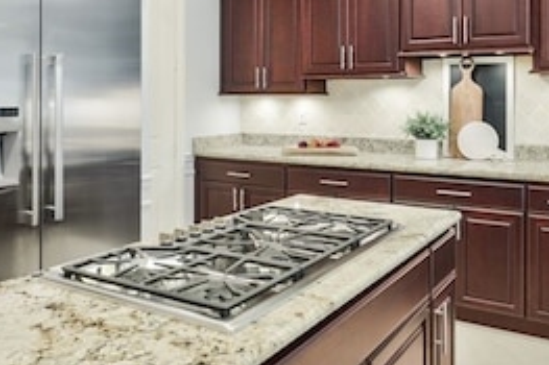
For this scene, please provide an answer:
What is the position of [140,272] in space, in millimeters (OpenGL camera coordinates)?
(-329, -212, -1476)

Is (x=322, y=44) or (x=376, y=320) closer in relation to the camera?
(x=376, y=320)

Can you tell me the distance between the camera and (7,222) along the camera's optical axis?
8.47 feet

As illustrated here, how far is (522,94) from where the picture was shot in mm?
3841

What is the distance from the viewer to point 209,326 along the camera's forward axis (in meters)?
1.16

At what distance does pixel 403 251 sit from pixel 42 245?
176 cm

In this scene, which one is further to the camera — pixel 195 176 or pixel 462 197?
pixel 195 176

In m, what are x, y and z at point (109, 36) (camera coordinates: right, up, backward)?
(-0.84, 0.75, -2.90)

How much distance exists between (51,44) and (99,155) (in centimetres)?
60

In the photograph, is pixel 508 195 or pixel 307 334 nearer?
pixel 307 334

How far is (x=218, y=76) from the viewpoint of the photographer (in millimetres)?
4744

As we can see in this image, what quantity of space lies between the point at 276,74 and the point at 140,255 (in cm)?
302

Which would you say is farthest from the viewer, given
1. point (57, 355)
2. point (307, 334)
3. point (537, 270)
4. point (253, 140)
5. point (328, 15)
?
point (253, 140)

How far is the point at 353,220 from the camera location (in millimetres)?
2035

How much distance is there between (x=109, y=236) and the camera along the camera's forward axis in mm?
3075

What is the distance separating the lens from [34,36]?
2.56m

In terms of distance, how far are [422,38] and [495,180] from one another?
1052mm

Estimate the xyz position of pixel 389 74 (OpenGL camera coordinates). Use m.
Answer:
(0.79, 0.77, -3.98)

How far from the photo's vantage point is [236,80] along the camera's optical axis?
4.65 metres

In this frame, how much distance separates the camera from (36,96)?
2.60m

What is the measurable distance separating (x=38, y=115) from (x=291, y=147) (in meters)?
2.18

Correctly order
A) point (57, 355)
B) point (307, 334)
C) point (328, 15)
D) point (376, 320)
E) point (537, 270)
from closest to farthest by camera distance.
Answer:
point (57, 355) < point (307, 334) < point (376, 320) < point (537, 270) < point (328, 15)

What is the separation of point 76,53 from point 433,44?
7.37 ft
